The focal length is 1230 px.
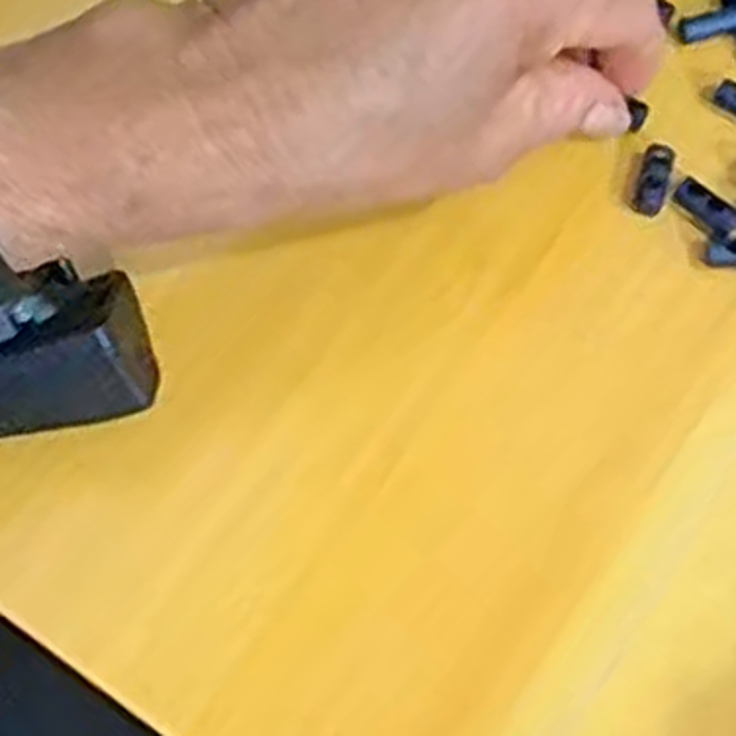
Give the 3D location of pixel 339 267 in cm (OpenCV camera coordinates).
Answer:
(-0.7, -2.6, 32.3)

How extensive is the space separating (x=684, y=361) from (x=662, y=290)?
0.79 inches

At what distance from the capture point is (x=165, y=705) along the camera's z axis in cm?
29.8

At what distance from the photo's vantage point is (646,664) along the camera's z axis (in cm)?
28.5

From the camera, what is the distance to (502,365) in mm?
314

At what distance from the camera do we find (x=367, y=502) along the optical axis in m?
0.307

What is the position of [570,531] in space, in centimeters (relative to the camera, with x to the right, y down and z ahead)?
(4.9, 4.0, 29.6)

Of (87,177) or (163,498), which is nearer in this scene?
(87,177)

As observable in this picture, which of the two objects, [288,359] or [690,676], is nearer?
[690,676]

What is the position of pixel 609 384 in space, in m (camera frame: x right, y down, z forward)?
(0.062, 0.004, 0.309)

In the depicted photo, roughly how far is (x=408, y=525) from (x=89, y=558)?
0.079 metres

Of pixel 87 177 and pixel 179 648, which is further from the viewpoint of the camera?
pixel 179 648

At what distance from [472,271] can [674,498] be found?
7.9cm

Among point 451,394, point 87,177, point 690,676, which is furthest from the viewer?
point 451,394

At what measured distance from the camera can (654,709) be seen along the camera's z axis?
0.282m

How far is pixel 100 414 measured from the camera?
1.012 feet

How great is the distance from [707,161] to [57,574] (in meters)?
0.196

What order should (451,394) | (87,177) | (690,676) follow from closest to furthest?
(87,177) → (690,676) → (451,394)

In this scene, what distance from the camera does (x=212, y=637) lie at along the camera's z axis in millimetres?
301

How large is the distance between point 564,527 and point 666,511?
2.5 cm

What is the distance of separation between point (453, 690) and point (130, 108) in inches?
5.86

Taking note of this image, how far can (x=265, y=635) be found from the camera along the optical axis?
30.0cm

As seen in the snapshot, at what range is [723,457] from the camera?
0.979 ft
